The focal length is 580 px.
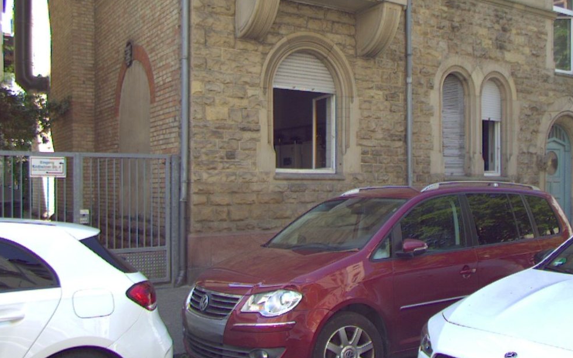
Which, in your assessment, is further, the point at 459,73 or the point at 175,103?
the point at 459,73

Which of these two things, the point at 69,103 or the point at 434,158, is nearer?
the point at 434,158

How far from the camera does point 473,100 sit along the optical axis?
12.2m

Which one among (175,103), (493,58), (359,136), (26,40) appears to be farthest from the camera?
(26,40)

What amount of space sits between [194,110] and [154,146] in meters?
1.47

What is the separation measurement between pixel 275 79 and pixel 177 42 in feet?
5.93

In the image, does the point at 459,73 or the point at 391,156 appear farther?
the point at 459,73

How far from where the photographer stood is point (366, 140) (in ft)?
34.6

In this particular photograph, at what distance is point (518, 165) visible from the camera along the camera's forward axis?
12998 mm

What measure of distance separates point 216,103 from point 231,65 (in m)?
0.63

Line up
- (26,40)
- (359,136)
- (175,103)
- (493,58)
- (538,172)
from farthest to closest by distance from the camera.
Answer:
(26,40)
(538,172)
(493,58)
(359,136)
(175,103)

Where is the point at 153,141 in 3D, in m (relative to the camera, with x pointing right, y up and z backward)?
(-2.28, 0.63, -9.84)

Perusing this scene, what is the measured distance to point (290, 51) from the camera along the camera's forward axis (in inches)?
393

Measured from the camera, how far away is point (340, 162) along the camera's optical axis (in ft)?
33.8

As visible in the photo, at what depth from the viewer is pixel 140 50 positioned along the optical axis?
1030 cm

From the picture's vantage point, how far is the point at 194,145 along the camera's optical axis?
8679mm

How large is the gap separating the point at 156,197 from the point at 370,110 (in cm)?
413

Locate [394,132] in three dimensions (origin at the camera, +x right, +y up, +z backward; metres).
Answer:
(2.05, 0.85, -10.96)

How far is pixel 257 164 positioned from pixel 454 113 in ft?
16.4

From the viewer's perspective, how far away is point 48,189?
14.9m

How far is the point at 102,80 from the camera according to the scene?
12.5 meters

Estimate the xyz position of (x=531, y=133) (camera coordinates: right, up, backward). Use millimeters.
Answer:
(5596, 1017, -13323)

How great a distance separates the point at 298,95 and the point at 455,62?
4065mm
